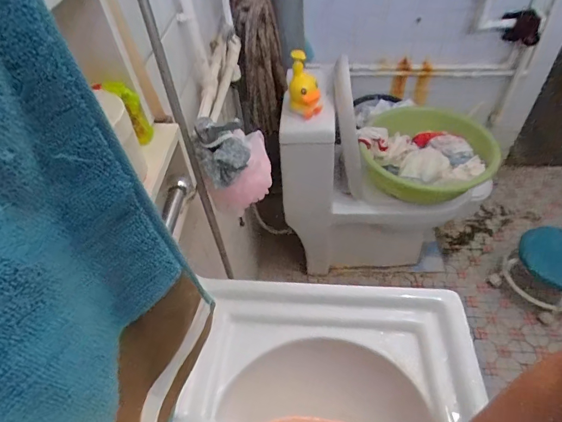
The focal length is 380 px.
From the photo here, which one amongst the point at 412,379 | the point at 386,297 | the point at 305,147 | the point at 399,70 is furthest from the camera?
the point at 399,70

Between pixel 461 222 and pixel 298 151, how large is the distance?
100.1cm

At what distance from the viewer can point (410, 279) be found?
154.7cm

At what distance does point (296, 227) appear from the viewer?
4.567 feet

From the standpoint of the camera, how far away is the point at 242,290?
0.617m

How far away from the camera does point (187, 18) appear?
674 mm

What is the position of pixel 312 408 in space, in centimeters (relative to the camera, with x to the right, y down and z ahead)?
(4.9, 30.9, 59.2)

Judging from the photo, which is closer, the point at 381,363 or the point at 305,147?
the point at 381,363

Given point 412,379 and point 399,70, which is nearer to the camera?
point 412,379

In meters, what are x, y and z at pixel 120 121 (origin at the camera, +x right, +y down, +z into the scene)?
(-0.135, -0.075, 0.316)

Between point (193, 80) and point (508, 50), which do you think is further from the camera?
point (508, 50)

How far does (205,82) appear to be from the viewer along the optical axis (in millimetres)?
769

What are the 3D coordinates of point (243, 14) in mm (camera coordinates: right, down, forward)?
(-92, -486, 933)

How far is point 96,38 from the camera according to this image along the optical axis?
1.057ft

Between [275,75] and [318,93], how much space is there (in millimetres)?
139

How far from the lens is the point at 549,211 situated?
1758 millimetres

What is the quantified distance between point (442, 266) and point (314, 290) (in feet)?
3.689

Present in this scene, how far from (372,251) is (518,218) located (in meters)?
0.794

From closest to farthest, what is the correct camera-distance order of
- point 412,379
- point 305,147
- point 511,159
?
point 412,379 < point 305,147 < point 511,159

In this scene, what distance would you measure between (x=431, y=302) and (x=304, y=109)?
63.7cm

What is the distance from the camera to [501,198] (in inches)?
70.31

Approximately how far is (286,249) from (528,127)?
1528mm

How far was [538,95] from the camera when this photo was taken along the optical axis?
74.86 inches
